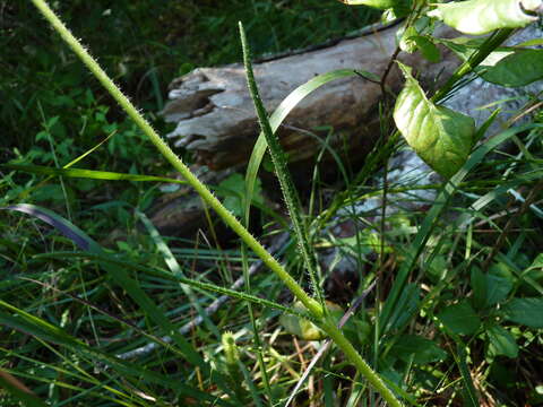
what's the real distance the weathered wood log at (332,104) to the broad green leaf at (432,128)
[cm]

45.5

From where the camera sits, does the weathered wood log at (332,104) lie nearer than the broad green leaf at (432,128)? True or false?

false

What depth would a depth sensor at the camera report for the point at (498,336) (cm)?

62.5

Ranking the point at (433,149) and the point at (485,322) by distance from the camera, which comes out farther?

point at (485,322)

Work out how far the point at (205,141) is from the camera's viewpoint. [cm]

91.0

